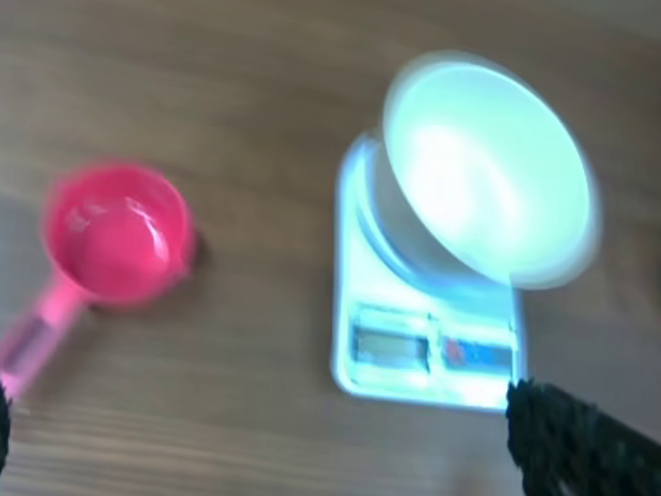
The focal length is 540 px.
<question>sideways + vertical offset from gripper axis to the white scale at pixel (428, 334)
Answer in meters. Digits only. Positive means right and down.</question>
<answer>0.114, 0.180</answer>
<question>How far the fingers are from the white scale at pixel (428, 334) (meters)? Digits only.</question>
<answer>0.324</answer>
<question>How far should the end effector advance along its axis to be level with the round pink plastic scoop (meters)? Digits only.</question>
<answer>0.252</answer>
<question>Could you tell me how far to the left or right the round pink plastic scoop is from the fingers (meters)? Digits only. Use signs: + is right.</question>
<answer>-0.102</answer>
